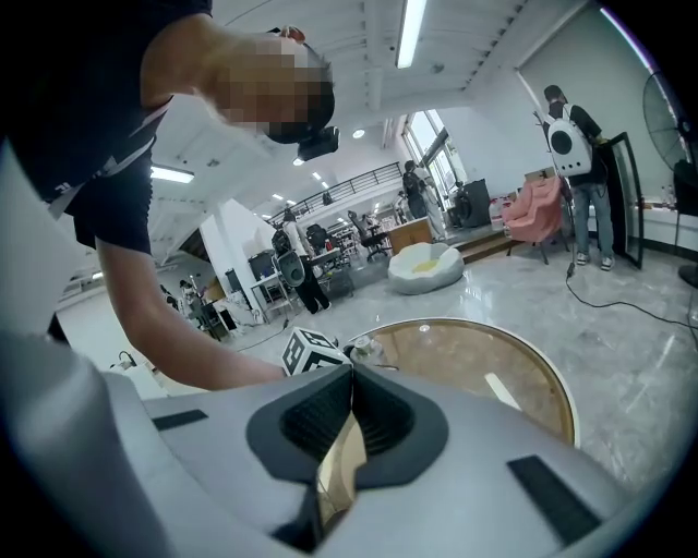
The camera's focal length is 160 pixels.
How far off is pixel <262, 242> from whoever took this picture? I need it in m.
4.12 metres
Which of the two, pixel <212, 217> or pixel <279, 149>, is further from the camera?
Pixel <212, 217>
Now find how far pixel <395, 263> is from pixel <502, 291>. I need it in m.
1.32 metres
